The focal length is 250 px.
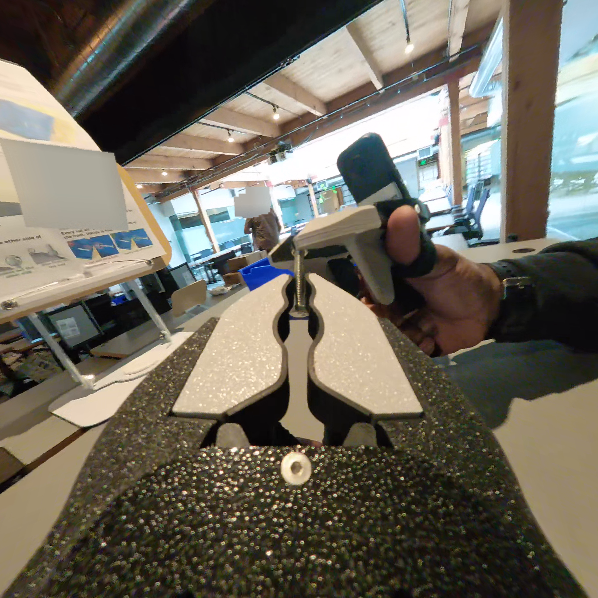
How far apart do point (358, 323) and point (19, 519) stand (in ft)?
1.078

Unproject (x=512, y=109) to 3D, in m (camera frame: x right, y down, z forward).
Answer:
(1.072, -0.948, 1.257)

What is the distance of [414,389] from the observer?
0.070m

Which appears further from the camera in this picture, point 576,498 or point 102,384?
point 102,384

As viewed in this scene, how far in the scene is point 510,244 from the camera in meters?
0.550

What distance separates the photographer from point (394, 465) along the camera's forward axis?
5.1 cm

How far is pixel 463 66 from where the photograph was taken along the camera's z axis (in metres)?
4.509

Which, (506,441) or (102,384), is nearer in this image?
(506,441)

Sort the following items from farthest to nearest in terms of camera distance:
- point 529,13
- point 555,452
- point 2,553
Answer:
point 529,13 → point 2,553 → point 555,452

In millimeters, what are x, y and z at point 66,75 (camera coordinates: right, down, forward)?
(-1822, -1749, 1963)

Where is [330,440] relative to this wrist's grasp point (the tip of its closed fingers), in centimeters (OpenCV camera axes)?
(2.5, 12.4, 5.9)

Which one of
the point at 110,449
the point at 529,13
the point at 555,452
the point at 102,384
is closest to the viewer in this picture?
the point at 110,449

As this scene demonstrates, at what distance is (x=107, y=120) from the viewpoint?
114.00 inches

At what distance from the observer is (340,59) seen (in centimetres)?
407.3

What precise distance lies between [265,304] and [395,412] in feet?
0.202

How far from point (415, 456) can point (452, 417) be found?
0.053 ft

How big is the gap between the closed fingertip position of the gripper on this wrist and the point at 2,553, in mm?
296

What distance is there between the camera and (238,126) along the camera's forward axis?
495.4 cm

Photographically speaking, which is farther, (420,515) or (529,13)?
(529,13)

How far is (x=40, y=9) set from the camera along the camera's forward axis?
2104 mm

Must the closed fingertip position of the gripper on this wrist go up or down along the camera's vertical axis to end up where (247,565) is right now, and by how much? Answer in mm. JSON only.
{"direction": "down", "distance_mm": 51}

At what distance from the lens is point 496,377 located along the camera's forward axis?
0.737 ft

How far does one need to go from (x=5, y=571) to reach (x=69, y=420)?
0.182 metres

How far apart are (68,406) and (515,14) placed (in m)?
2.104

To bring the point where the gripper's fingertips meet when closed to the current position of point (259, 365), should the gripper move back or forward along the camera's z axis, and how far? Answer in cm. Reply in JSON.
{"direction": "back", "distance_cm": 6.7}

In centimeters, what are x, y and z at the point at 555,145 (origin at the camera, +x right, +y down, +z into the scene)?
(355.5, -212.8, 347.3)

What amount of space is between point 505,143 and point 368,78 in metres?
5.116
